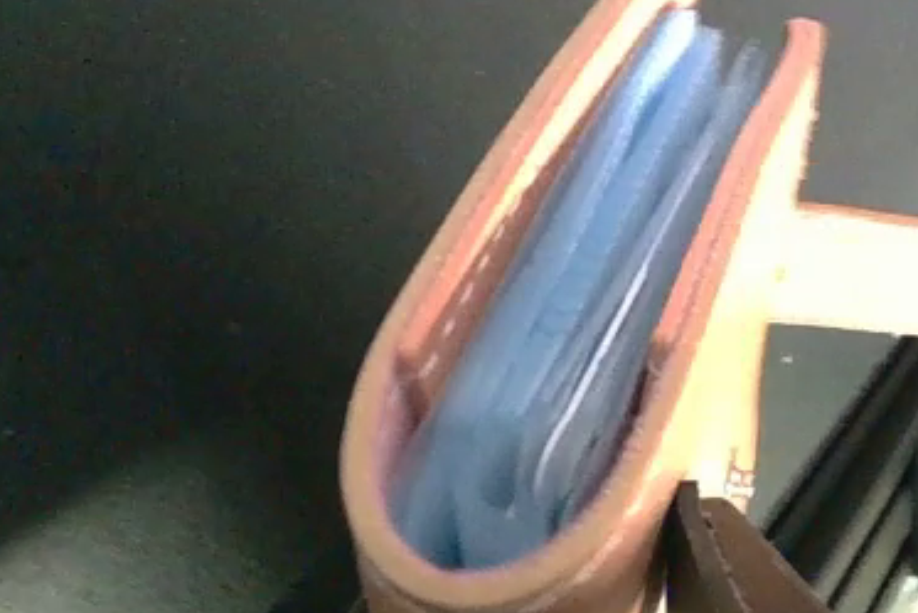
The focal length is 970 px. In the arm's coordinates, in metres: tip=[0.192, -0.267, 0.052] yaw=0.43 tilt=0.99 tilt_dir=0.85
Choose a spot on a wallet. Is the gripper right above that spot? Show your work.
Wallet: pixel (552, 432)
Where the gripper would land: (552, 545)
Error right in the picture ≈ -0.015 m
Error up in the picture ≈ 0.018 m
Picture right, in the arm's axes = (cos(yaw), sin(yaw)) = (cos(0.43), sin(0.43)) = (0.909, 0.417)
Picture up, in the arm's axes = (-sin(yaw), cos(yaw)) = (-0.417, 0.909)
Move = error right * picture right + error up * picture up = -0.015 * (0.909, 0.417) + 0.018 * (-0.417, 0.909) = (-0.021, 0.010) m
Target = tip + move = (0.192, -0.267) + (-0.021, 0.010) = (0.171, -0.257) m
Length of the move = sqrt((-0.021)^2 + 0.010^2) = 0.023 m
Lined up (within 0.02 m)? 0.023 >= 0.02, so no
